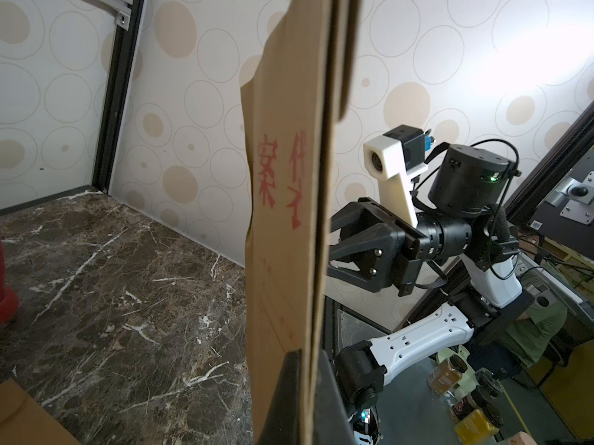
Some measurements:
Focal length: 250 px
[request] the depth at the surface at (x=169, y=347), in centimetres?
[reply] Roughly 45.1 cm from the viewpoint.
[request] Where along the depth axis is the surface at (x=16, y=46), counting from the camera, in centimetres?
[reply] Looks like 44.8 cm.
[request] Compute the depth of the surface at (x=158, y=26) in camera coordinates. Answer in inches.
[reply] Somewhere near 23.8 in.
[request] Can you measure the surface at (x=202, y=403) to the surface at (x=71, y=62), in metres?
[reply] About 0.688 m apart.
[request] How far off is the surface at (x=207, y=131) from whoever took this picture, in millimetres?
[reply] I'd estimate 672 mm.
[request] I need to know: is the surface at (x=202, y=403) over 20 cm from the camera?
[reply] yep
